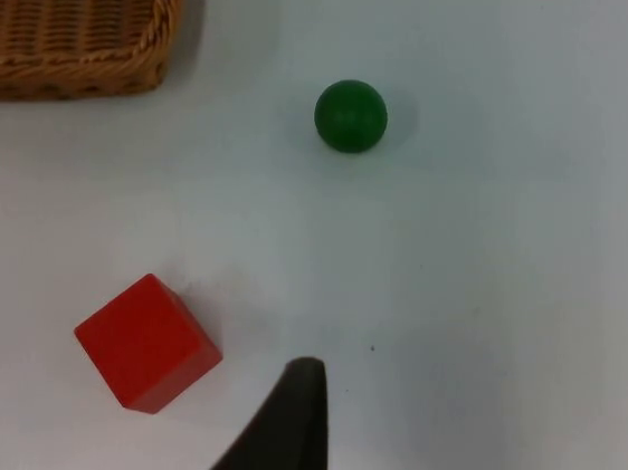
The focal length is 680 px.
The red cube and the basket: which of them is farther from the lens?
the basket
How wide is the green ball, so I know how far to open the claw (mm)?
approx. 43 millimetres
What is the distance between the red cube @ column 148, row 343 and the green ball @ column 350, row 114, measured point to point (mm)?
approx. 168 millimetres
